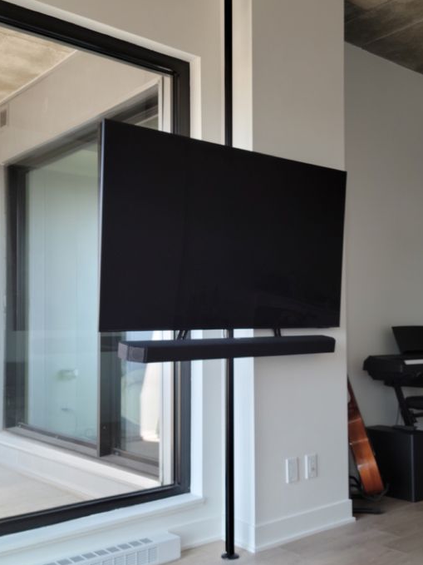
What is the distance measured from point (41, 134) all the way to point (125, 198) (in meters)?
0.71

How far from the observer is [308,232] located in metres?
3.30

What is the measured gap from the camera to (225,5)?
332 centimetres

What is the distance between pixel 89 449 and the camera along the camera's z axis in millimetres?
3234

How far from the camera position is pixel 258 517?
3.27 m

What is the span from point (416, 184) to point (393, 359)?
1467 millimetres

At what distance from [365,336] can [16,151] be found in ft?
8.49

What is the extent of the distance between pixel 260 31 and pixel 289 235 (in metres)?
1.08

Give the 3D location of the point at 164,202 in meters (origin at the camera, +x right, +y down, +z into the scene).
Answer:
(-0.19, -0.32, 2.79)

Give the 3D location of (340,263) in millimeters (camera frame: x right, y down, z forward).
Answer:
(655, -97, 3456)

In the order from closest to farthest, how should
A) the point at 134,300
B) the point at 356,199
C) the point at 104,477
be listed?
the point at 134,300, the point at 104,477, the point at 356,199

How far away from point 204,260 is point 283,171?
620 millimetres

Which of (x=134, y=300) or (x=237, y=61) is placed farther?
(x=237, y=61)

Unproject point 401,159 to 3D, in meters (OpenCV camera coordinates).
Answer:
(1.37, -0.88, 4.91)

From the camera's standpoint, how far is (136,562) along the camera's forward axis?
2948 millimetres

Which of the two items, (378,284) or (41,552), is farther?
(378,284)

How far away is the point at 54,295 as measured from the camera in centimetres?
314

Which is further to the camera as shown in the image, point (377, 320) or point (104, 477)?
point (377, 320)

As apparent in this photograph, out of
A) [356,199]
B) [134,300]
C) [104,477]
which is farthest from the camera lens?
[356,199]

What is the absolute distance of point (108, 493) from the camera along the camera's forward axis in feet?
10.5

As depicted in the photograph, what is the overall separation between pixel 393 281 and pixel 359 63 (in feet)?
4.95

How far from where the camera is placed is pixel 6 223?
2.98 m

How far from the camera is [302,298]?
3.31 metres
